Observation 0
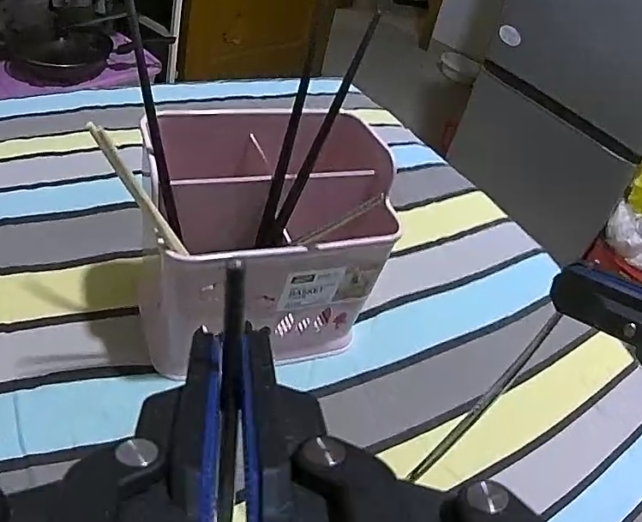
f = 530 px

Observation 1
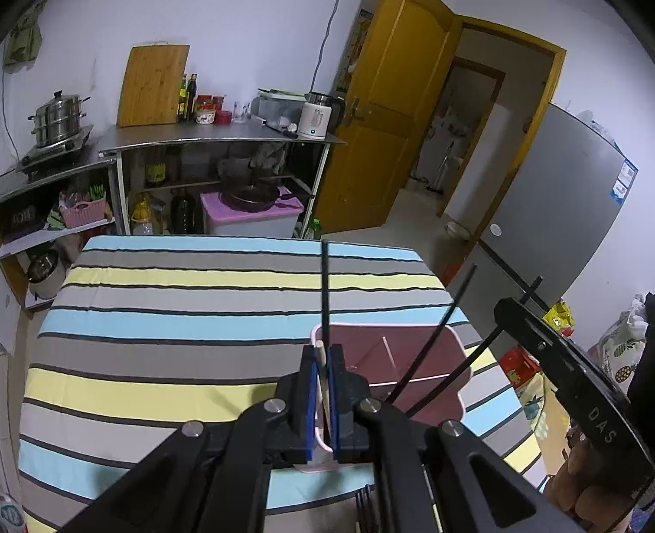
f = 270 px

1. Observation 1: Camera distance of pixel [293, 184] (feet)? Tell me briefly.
I'd say 5.3 ft.
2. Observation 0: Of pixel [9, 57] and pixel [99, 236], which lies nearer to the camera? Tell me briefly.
It looks like pixel [99, 236] is nearer.
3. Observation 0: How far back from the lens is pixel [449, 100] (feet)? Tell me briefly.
8.5 ft or so.
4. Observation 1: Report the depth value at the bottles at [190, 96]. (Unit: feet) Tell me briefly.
About 3.4 ft from the camera.
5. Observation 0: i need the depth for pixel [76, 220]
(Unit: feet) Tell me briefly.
The camera is 1.3 ft from pixel [76, 220].
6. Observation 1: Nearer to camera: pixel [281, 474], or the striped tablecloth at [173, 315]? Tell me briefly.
Going with pixel [281, 474].
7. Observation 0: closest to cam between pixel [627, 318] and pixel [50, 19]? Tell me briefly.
Pixel [627, 318] is closer.
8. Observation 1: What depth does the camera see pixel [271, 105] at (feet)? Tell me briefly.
Its depth is about 4.0 ft.
